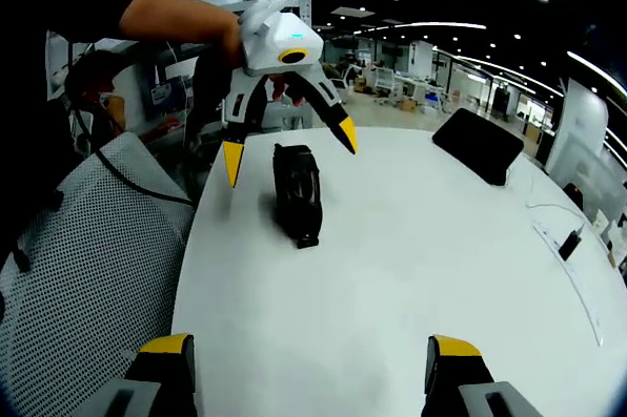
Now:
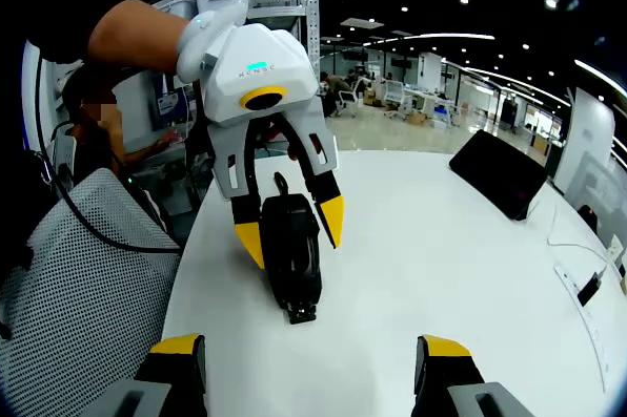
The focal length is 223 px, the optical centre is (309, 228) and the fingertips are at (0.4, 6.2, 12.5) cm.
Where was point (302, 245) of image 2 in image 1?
[307, 176]
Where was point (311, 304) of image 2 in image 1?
[314, 230]
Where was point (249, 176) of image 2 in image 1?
[253, 122]
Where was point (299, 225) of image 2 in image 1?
[304, 162]
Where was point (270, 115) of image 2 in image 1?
[286, 72]
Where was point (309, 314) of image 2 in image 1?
[313, 238]
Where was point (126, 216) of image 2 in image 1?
[149, 172]
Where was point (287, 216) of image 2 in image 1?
[294, 156]
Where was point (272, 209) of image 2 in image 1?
[284, 151]
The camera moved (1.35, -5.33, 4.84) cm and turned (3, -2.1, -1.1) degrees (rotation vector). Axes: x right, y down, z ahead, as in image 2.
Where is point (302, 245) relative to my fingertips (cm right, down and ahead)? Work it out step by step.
Same point in image 1: (307, 176)
Lens distortion: small
Without the rotation = (307, 176) rotated by (-3, 2.1, 1.1) degrees = (316, 188)
Parallax in y = 188 − 245 = -57 px
Pixels from centre = 188 − 228 = -40 px
Depth = (focal length × move down − pixels from centre × move ahead) / parallax = (223 × (-5.33) − (-40) × 4.84) / (-57) = (-1188.59 − (-193.6)) / (-57) = -994.99 / (-57) = 17.5 cm
Right of the camera = (x − centre x) × depth / focal length = (302 − 309) × 17.5 / 223 = -0.5 cm
Down from the camera = (y − centre y) × depth / focal length = (245 − 228) × 17.5 / 223 = 1.3 cm
From the fingertips = (right, down, depth) − fingertips = (-0.5, 1.3, 17.5) − (0.4, 6.2, 12.5) = (-0.9, -4.9, 5.0) cm
If I closed now, would that point be between the fingertips? no
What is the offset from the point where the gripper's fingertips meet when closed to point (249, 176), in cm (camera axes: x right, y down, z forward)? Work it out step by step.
Same point in image 1: (253, 122)
Lens distortion: too large to triangulate
Depth by eye ≈ 17.6 cm
Right of the camera ≈ -5.0 cm
Down from the camera ≈ -4.2 cm
From the fingertips = (right, down, depth) − fingertips = (-5.0, -4.2, 17.6) − (0.4, 6.2, 12.5) = (-5.4, -10.4, 5.1) cm
If I closed now, would that point be between the fingertips? no
